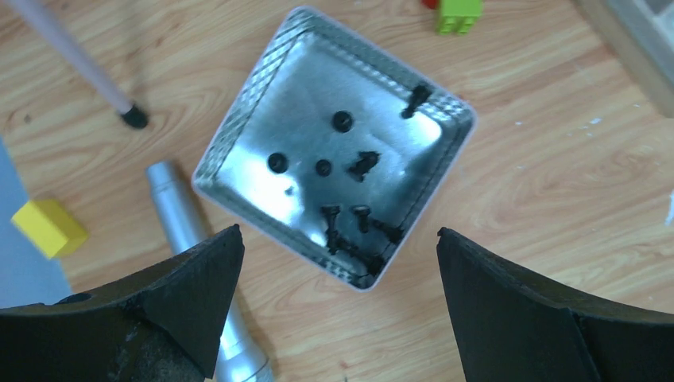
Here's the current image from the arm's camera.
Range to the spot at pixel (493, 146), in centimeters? 31.5 cm
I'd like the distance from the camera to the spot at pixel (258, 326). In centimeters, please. 32.8 cm
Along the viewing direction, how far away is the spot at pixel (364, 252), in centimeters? 31.8 cm
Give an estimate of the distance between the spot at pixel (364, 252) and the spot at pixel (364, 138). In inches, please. 4.1 in
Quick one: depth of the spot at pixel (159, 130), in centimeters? 32.2 cm
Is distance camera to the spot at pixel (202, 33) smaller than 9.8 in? no
